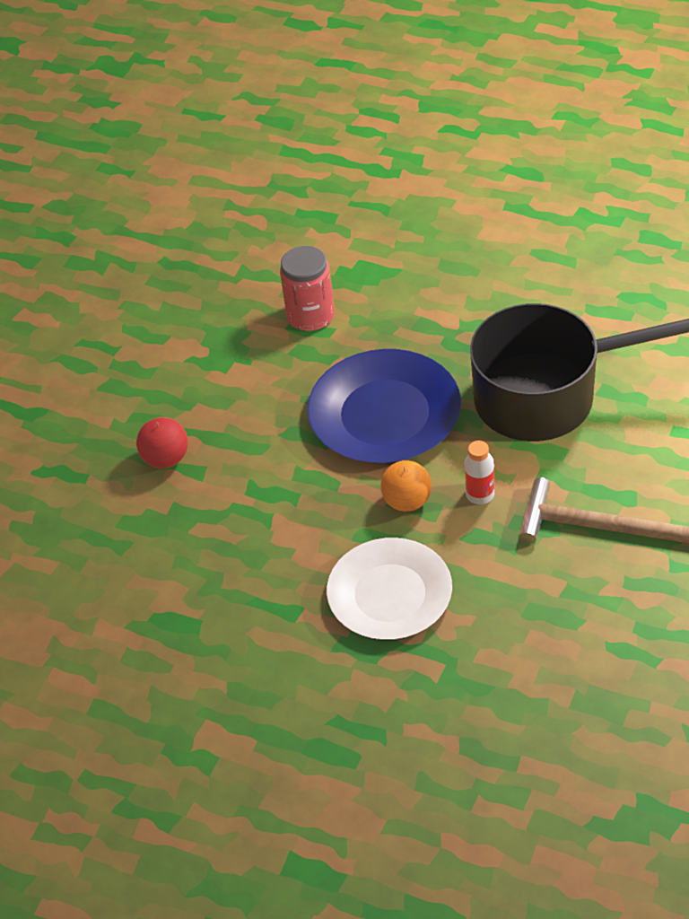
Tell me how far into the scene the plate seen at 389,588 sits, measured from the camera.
about 2.60 m
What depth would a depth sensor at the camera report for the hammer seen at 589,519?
about 2.63 m
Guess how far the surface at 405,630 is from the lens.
about 2.54 m
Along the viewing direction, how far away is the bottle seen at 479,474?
about 2.64 m
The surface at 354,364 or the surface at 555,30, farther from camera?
the surface at 555,30
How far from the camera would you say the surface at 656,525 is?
about 2.61 m
